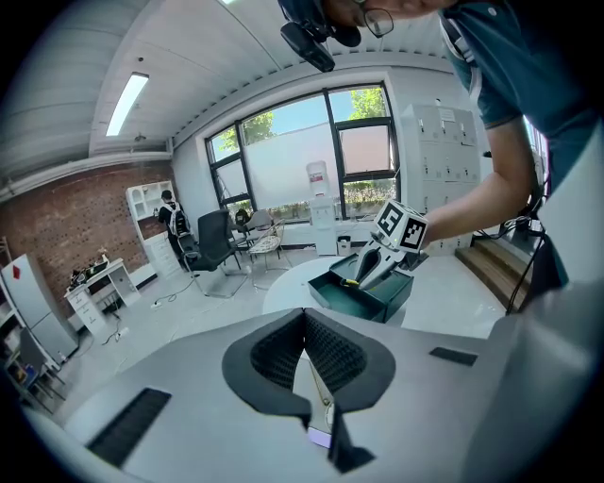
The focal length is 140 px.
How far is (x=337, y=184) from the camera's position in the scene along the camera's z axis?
8.906ft

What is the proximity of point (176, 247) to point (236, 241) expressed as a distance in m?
1.582

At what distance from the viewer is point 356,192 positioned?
2.697 m

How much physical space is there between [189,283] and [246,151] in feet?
10.028

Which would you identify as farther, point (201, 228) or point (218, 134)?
point (218, 134)

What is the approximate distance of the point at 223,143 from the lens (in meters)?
2.937

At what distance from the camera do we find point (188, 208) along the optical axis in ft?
11.642

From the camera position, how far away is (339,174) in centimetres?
259.9

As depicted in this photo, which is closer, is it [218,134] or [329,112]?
[329,112]

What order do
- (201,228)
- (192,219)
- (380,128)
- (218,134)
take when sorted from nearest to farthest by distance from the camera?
(201,228)
(380,128)
(218,134)
(192,219)

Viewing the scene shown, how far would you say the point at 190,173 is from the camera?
307.6cm

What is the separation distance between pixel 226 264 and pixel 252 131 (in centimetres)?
296.9

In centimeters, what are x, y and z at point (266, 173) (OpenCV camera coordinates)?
(-80.9, -144.8, 297.9)

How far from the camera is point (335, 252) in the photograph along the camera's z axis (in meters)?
2.556

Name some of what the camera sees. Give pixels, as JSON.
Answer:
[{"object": "box", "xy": [364, 294]}, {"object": "pen", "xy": [351, 281]}]

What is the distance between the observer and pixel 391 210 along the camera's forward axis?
0.822 ft

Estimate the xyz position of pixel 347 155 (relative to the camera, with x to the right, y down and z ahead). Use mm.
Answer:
(869, -1598, 2466)

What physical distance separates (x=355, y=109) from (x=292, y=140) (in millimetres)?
1378
